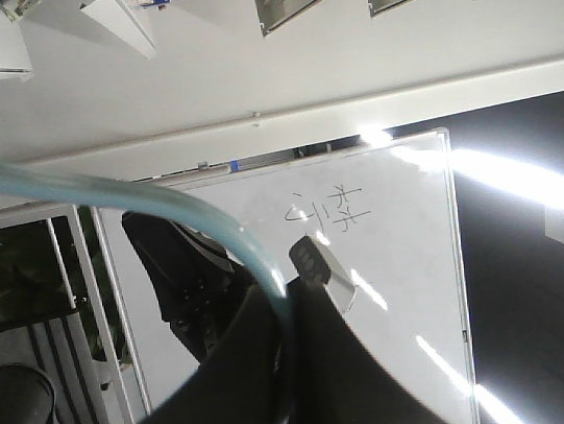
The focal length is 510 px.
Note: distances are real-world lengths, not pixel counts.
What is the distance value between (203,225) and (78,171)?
1.477m

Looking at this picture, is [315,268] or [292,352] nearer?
[292,352]

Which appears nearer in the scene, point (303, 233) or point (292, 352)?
point (292, 352)

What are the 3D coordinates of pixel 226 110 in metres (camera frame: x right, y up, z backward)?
(-0.164, 0.304, -1.520)

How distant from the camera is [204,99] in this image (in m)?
1.495

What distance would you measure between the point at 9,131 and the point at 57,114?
5.11 inches

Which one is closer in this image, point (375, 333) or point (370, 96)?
point (375, 333)

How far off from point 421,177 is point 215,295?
1.094 m

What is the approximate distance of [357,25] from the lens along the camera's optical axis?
1546mm

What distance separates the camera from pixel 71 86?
4.564 feet

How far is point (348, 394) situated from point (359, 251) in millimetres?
1285

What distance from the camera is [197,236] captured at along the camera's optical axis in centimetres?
34.8

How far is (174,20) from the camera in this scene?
1409mm

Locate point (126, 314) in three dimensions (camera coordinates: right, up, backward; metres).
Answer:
(-0.372, -0.245, -1.252)

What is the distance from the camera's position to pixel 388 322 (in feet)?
4.546

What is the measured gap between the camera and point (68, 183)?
0.088 m

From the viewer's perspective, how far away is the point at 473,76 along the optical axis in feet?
5.546

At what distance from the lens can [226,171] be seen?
1.234 m

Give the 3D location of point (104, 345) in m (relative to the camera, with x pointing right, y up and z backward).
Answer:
(-0.423, -0.317, -1.254)

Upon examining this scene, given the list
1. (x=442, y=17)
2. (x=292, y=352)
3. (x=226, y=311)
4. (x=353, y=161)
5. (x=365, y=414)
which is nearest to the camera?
(x=365, y=414)

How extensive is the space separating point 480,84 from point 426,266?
0.718 meters

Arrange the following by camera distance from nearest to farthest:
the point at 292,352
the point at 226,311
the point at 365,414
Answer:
the point at 365,414 → the point at 292,352 → the point at 226,311

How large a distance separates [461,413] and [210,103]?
45.56 inches
